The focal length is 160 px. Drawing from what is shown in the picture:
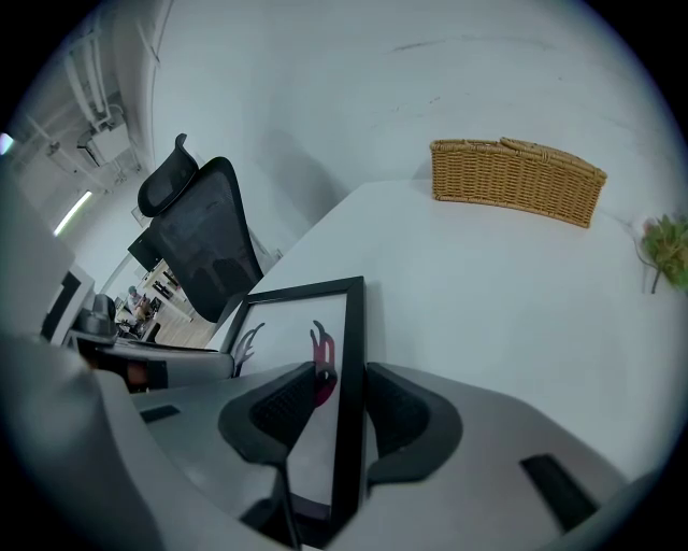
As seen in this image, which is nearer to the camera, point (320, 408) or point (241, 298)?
point (320, 408)

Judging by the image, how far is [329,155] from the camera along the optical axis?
1.369 ft

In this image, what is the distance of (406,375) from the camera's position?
0.083 metres

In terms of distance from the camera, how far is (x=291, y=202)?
657 mm

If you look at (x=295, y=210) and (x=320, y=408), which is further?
(x=295, y=210)

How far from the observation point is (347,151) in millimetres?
383

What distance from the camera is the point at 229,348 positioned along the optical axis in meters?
0.139

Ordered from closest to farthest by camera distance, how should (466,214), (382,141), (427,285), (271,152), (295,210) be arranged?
(427,285), (466,214), (382,141), (271,152), (295,210)

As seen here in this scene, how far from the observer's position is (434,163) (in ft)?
0.656

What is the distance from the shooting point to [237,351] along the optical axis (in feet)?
0.452

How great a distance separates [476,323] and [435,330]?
3.3cm

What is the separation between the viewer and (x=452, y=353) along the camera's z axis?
0.306ft

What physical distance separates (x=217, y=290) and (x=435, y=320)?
0.671 meters

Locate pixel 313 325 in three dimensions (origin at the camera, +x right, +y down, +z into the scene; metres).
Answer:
(-0.027, 0.039, 0.136)

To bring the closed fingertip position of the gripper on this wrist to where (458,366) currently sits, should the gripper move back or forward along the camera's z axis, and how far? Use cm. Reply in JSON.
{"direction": "back", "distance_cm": 2.0}

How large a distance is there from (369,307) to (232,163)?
0.999 meters

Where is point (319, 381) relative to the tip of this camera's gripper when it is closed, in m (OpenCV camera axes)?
(-0.011, 0.023, 0.004)

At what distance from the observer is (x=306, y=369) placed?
0.303 feet

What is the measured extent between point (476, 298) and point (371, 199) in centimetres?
27.2

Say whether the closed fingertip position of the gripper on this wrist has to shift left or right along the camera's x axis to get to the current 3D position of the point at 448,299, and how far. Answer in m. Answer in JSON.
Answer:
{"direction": "right", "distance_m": 0.093}

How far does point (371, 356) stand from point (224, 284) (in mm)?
596

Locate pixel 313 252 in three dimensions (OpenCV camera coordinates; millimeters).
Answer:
(-45, -41, 230)

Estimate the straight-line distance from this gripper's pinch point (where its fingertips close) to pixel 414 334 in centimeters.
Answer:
6.0

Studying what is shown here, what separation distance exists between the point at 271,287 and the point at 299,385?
150 millimetres

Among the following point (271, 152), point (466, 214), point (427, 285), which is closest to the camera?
point (427, 285)

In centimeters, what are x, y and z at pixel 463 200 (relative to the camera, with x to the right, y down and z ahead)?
(19.1, -12.8, 21.0)
